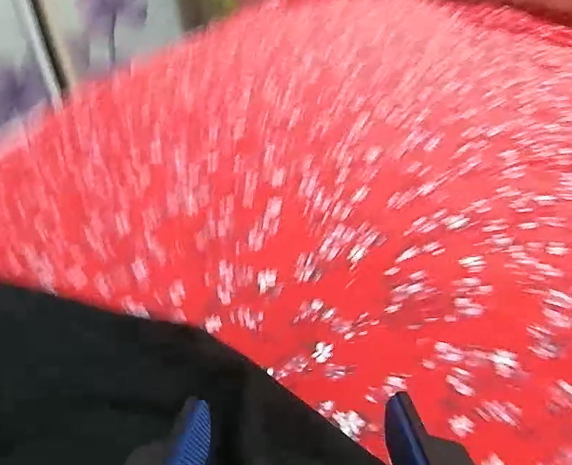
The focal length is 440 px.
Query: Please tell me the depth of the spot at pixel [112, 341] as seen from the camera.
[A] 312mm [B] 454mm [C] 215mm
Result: [C] 215mm
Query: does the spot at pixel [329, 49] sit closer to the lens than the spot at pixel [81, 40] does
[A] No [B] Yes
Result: [B] Yes
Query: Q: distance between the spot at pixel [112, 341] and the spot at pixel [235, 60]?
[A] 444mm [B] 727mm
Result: [A] 444mm
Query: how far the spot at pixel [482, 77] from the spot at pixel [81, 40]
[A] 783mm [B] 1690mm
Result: [B] 1690mm
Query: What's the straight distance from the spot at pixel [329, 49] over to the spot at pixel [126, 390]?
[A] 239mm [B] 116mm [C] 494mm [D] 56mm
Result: [C] 494mm
